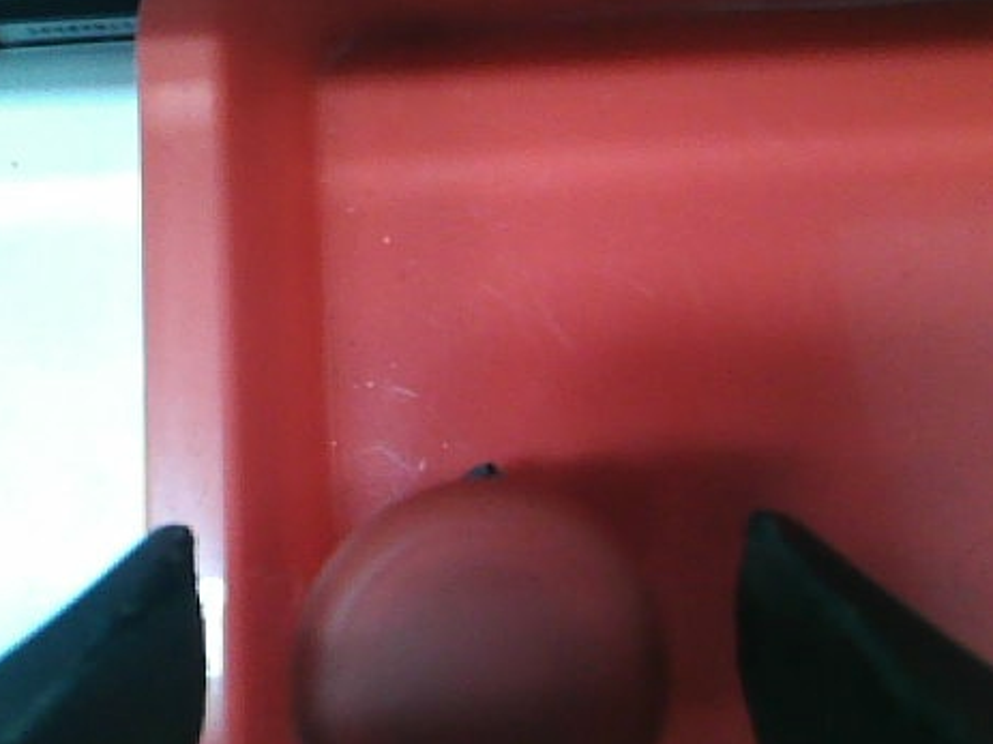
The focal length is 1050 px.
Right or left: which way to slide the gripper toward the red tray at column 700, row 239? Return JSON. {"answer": "right"}
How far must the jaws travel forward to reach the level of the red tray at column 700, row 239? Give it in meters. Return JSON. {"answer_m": 0.088}
